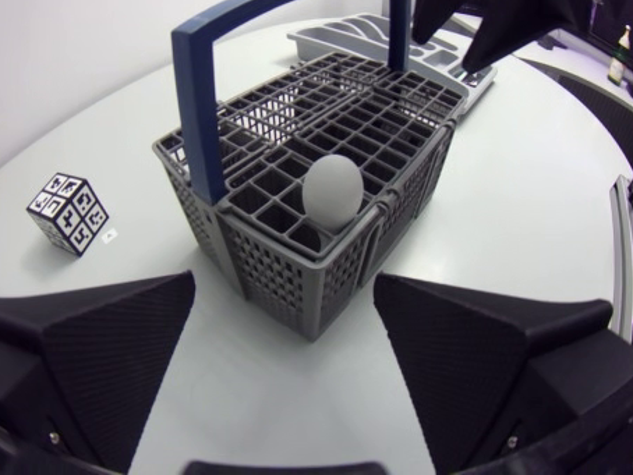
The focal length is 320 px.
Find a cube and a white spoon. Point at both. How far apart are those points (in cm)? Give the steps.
Cube: pixel (71, 212), depth ≈ 26.5 cm
White spoon: pixel (333, 194), depth ≈ 13.3 cm
Difference across the image ≈ 23.4 cm
Depth difference = 26.5 - 13.3 = 13.2 cm
Distance = √(difference across the image² + depth difference²) = √(23.4² + 13.2²) = 26.9 cm
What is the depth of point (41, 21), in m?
0.376
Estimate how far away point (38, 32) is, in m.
0.384
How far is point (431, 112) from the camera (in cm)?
21.9
